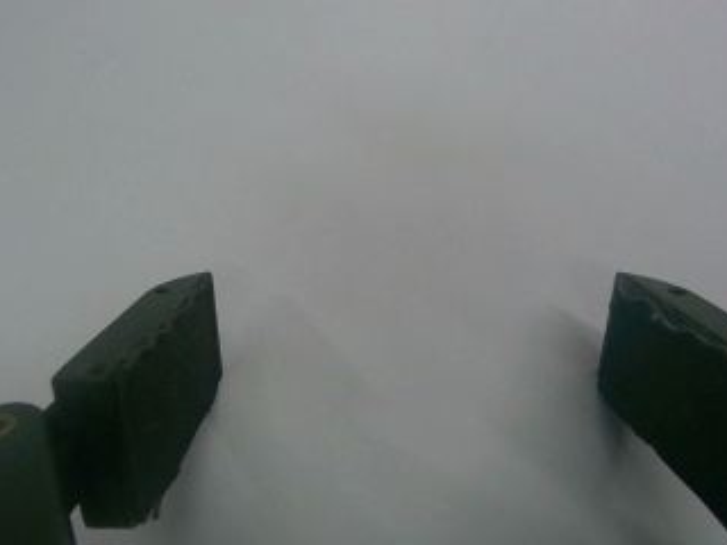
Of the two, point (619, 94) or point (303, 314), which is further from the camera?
point (619, 94)

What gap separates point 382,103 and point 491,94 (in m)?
0.031

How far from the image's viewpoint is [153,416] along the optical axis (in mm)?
61

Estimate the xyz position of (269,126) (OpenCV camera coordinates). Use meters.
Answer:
(-0.025, -0.040, 0.133)

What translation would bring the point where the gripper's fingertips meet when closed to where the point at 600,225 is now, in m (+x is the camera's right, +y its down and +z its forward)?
(0.047, -0.017, 0.005)

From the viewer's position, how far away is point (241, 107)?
0.137 meters

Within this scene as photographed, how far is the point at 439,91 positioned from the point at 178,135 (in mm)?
73

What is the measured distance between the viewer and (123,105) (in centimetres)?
13.7

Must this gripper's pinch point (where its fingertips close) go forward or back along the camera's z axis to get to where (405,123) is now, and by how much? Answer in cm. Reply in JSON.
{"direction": "forward", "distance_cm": 2.1}

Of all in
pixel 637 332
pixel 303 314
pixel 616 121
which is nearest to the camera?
pixel 637 332

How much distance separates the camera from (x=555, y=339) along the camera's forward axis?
0.340ft

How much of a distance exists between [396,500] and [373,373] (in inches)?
0.95

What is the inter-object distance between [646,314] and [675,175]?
6.8 centimetres

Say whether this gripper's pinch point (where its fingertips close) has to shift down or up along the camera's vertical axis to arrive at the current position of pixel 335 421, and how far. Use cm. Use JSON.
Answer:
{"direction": "down", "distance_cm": 2.3}

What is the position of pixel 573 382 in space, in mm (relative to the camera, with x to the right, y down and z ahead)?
(42, 22, 99)

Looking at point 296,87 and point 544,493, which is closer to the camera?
point 544,493

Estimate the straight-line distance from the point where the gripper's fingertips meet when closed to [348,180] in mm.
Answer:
34

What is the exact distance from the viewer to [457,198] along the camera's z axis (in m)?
0.121

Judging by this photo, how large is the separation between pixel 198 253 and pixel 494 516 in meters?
0.082

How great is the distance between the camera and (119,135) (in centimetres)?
13.2

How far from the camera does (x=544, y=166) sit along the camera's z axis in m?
0.126

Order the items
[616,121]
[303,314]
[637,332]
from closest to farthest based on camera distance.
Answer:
[637,332] → [303,314] → [616,121]

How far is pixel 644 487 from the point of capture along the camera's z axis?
9.0cm

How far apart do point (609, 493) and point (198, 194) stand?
0.360 ft

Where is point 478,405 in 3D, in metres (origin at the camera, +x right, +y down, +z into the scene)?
(0.023, 0.026, 0.097)

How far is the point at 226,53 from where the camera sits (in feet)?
0.484
